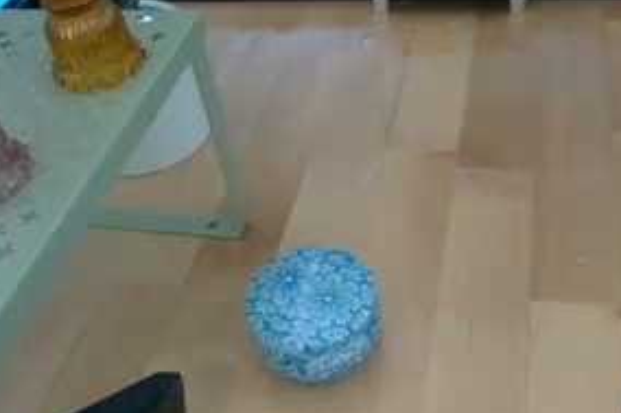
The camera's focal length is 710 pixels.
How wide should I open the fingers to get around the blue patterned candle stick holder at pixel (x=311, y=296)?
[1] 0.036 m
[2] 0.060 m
[2]
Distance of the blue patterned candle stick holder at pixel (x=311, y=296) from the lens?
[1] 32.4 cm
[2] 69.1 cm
[1]
